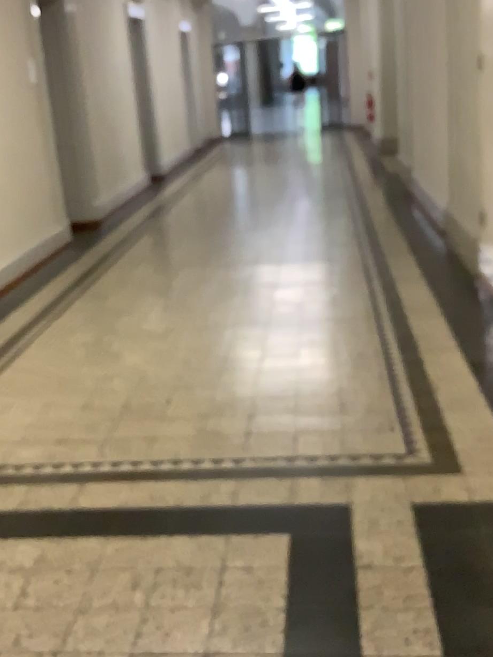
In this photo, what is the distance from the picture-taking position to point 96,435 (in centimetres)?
376

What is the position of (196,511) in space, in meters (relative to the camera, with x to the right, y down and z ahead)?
(-0.18, 0.64, 3.06)

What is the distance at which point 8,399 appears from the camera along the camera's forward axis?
4.27 m

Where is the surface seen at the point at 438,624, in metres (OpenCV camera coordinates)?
(0.51, 0.79, 2.37)

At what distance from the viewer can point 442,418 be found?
366 cm

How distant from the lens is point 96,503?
3.17 m

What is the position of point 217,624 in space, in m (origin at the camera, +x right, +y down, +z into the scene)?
(-0.08, 0.82, 2.43)

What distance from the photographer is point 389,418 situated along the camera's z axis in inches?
146

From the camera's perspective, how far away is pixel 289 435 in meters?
3.61

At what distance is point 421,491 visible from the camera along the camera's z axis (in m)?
3.08

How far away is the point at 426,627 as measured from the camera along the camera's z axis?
2357 mm

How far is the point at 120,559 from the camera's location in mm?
2782
